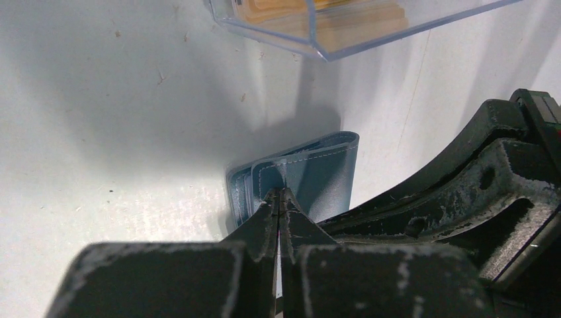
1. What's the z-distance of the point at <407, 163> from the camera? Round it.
24 cm
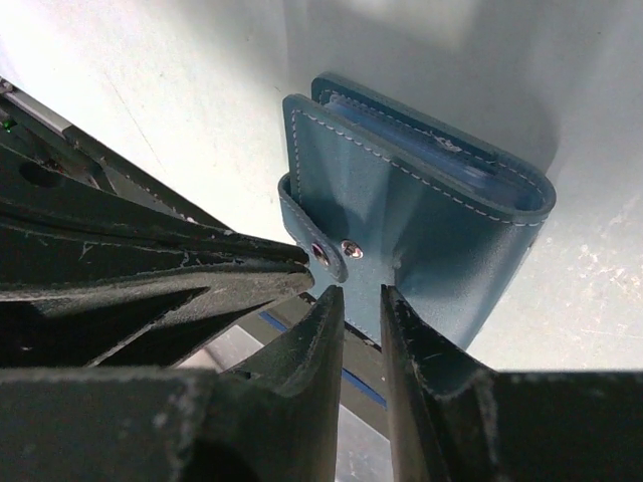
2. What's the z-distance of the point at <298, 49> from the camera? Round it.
13 cm
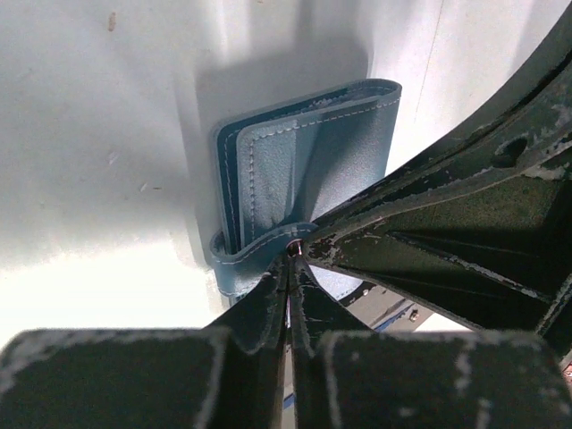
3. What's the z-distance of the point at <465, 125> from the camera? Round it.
12 cm
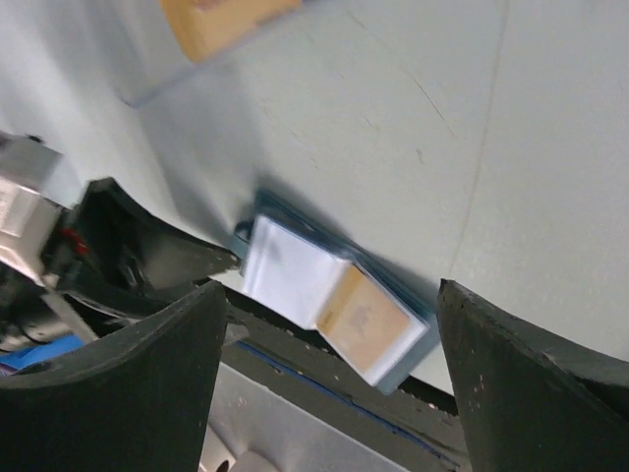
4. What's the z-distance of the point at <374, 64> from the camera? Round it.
20 cm
